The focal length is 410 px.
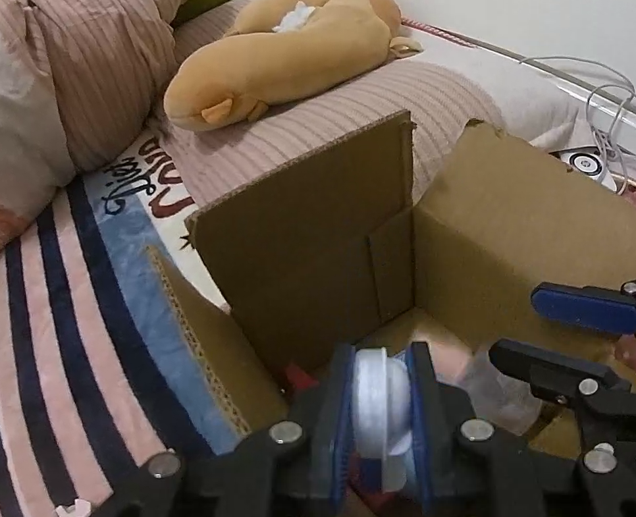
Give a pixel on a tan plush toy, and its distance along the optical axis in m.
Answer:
[283, 54], 0.399 m

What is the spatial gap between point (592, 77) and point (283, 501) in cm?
54.7

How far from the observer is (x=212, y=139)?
45.0 centimetres

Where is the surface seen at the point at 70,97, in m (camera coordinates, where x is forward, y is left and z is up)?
(0.430, 0.336, 0.205)

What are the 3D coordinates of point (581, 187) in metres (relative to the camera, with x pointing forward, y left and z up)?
(0.170, -0.131, 0.036)

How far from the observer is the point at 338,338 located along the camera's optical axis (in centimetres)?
29.0

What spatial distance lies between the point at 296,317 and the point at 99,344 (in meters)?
0.23

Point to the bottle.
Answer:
(480, 377)

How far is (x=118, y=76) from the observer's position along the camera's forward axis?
0.46 metres

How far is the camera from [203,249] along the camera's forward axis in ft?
0.60

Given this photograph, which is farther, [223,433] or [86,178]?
[86,178]

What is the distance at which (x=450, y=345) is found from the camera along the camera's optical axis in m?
0.28

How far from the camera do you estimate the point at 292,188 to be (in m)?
0.19

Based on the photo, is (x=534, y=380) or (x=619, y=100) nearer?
(x=534, y=380)

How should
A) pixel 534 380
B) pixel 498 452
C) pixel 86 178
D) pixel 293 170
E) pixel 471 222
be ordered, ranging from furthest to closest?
pixel 86 178, pixel 471 222, pixel 293 170, pixel 534 380, pixel 498 452

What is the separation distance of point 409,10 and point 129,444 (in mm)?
696

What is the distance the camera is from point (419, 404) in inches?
3.54

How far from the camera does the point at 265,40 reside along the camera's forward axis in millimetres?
404

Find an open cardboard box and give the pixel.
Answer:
(487, 226)

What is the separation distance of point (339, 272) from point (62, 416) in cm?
29.1
